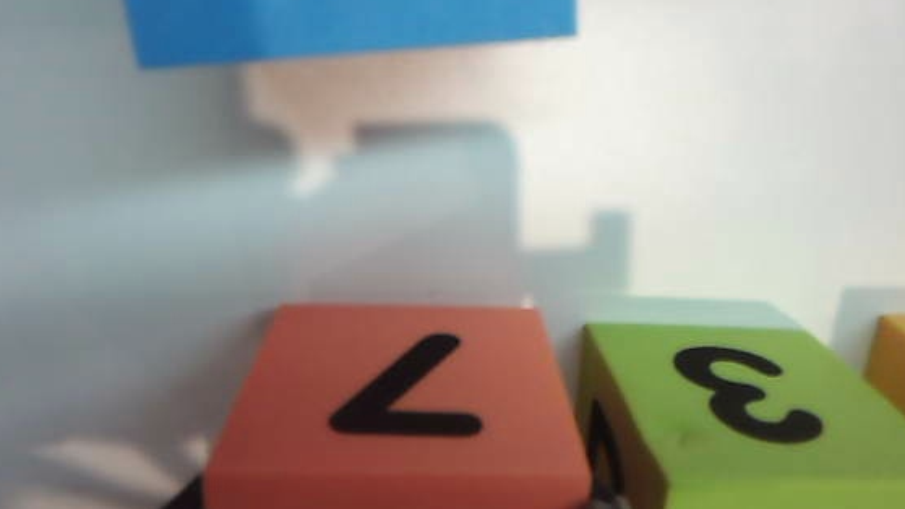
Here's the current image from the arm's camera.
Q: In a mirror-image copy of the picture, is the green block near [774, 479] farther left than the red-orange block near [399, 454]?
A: Yes
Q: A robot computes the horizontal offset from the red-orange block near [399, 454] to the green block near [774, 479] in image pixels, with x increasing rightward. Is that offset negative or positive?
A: Positive
